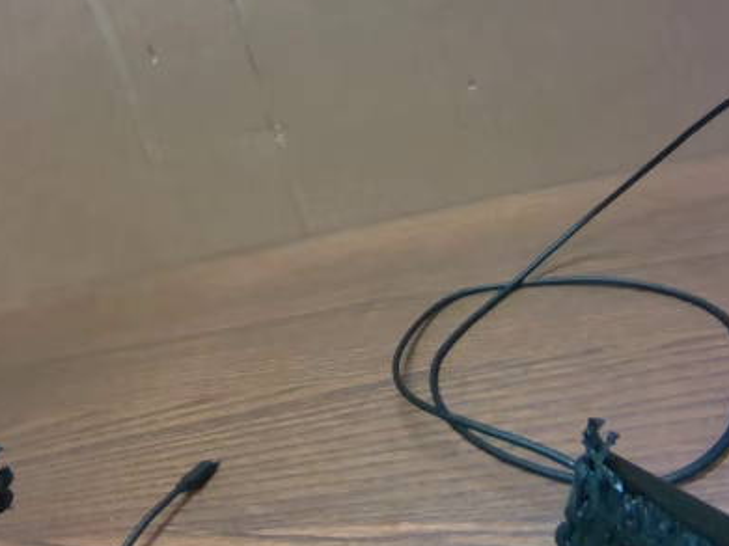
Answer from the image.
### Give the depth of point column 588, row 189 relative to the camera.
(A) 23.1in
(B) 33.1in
A

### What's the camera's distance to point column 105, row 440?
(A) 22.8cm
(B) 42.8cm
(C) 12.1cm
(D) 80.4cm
B

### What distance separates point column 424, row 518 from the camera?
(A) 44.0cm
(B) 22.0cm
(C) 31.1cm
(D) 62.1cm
C

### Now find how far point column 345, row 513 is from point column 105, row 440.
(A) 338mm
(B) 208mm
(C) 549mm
B

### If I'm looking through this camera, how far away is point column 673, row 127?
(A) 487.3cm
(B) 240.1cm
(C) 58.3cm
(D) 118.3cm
C

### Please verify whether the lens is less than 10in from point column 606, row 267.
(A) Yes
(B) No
B

